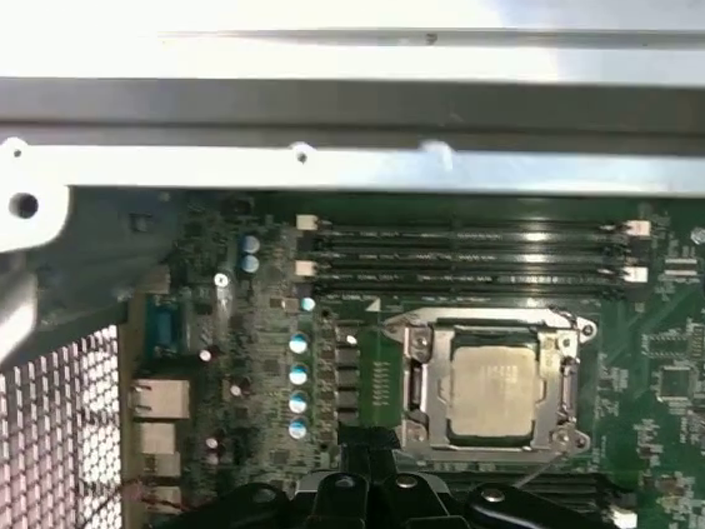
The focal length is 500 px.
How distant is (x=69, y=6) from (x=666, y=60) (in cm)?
30.8

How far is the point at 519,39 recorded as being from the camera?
25.8cm

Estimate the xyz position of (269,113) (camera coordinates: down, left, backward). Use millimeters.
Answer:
(-26, 14, -84)

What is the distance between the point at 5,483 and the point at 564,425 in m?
0.228

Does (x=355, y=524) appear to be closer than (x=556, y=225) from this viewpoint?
Yes

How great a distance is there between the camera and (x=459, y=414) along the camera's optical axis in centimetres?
23.9

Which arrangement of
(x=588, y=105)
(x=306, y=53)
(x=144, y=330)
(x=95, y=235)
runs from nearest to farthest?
(x=588, y=105) < (x=95, y=235) < (x=144, y=330) < (x=306, y=53)

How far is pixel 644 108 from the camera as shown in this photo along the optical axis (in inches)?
3.38

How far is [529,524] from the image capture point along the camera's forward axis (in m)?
0.102

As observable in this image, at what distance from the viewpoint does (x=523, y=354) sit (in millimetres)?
237

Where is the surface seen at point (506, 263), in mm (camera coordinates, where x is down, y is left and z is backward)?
(-1, -74, -239)

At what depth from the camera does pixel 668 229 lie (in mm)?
242

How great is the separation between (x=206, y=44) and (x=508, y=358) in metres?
0.216

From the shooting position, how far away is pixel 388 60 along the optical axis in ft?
0.843

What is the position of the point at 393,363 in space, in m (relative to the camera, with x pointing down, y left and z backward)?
(0.048, -0.020, -0.243)

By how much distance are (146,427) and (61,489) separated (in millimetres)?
54

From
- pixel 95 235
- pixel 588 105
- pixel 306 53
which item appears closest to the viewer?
pixel 588 105

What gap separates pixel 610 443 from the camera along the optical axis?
251 mm

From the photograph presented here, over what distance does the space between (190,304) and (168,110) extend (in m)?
0.168

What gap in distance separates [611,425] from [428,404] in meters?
0.094

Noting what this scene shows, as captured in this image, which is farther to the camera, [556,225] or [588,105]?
[556,225]

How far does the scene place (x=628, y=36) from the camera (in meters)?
0.259
